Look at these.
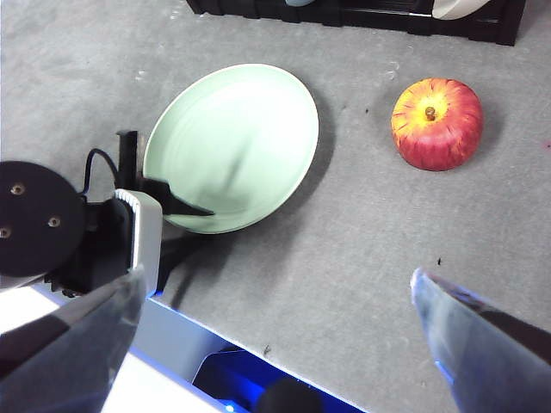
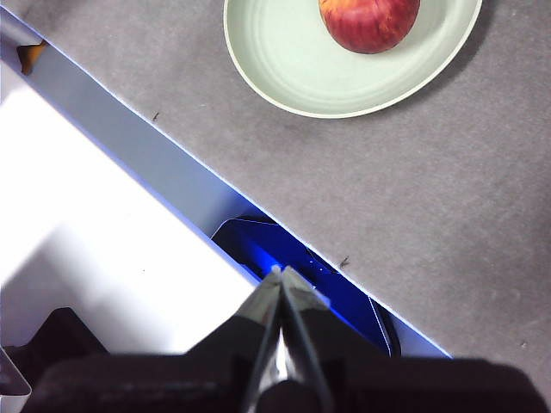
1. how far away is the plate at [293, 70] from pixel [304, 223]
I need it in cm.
13.1 cm
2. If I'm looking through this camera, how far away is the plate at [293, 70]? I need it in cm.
33.0 cm
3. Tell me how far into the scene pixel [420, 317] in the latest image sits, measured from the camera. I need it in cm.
27.5 cm
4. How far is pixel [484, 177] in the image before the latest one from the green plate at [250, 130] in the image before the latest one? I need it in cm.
23.8 cm
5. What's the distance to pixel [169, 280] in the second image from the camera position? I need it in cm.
34.2 cm
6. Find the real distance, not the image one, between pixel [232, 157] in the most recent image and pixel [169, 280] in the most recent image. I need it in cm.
12.3 cm
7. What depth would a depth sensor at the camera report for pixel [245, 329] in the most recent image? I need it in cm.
8.9 cm
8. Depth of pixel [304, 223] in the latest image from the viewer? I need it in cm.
31.0 cm
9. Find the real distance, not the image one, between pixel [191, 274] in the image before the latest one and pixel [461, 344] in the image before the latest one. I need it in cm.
31.6 cm
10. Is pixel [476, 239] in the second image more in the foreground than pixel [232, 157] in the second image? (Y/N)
Y
